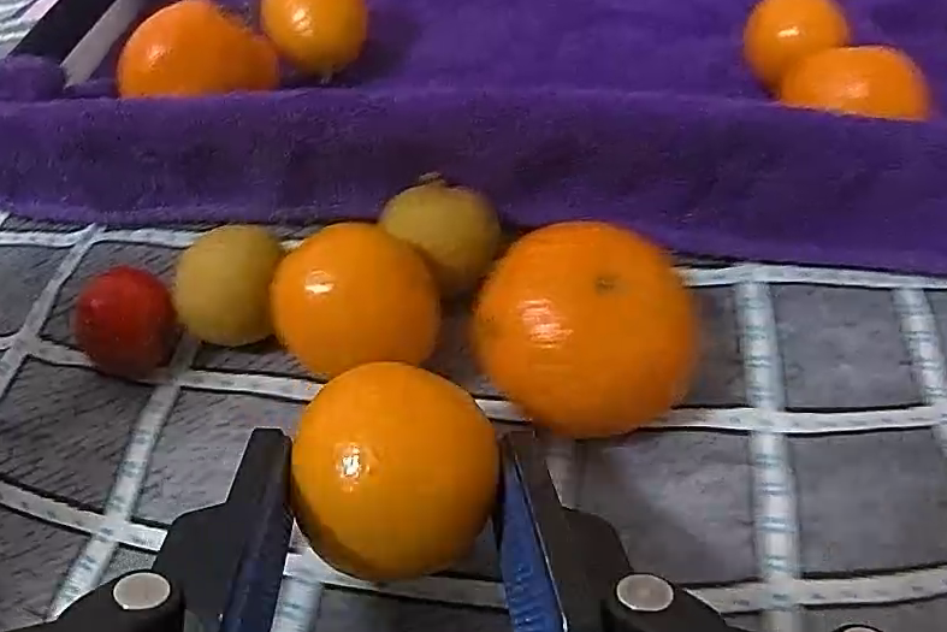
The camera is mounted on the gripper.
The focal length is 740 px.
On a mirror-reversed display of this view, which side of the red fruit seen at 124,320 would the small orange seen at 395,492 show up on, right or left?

Left

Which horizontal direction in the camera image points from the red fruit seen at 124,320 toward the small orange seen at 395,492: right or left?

Right

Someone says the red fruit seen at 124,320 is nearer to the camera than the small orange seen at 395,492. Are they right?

No

